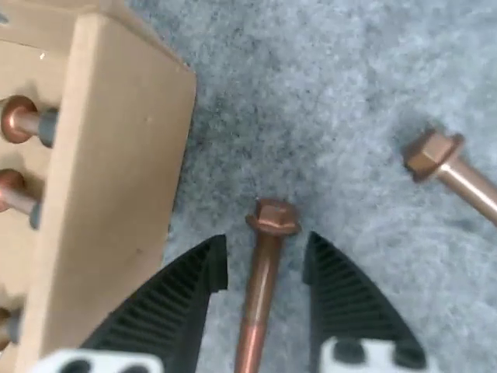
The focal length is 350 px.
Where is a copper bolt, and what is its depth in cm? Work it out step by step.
Pixel: (263, 295)
Edges: (263, 346), (274, 199)
Span in the image = √((274 - 263)² + (346 - 199)²) = 147 px
Real span ≈ 5.4 cm
Depth = focal length · real span / span in the image = 350 · 5.4 / 147 = 12.9 cm
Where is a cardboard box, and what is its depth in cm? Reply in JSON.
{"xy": [117, 155], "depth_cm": 9.5}
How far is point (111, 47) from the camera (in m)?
0.082
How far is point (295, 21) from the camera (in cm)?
12.6
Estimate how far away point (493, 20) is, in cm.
11.3
